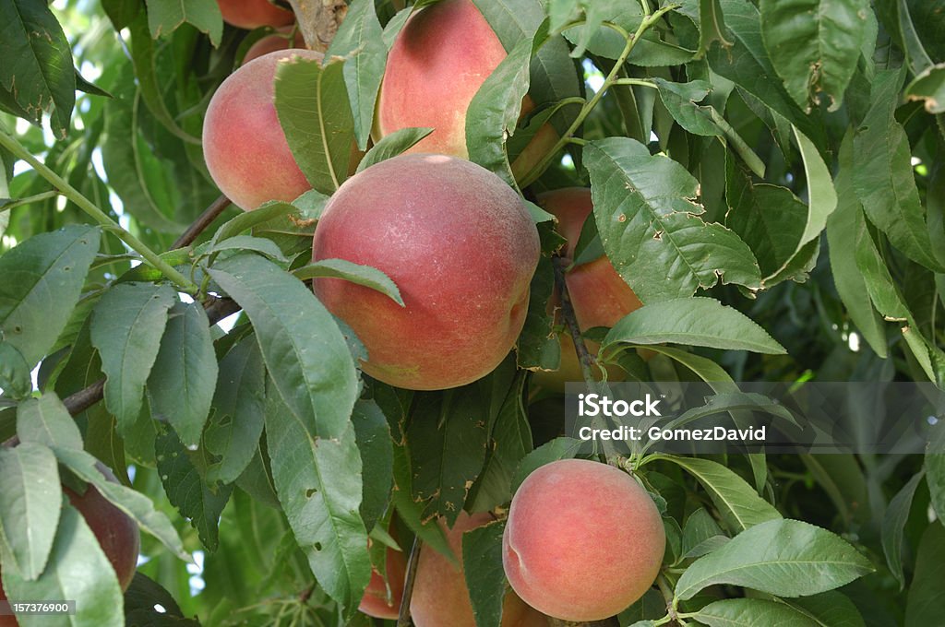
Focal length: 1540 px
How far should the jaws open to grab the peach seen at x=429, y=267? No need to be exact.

8cm wide.

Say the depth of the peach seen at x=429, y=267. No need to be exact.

50cm, roughly.

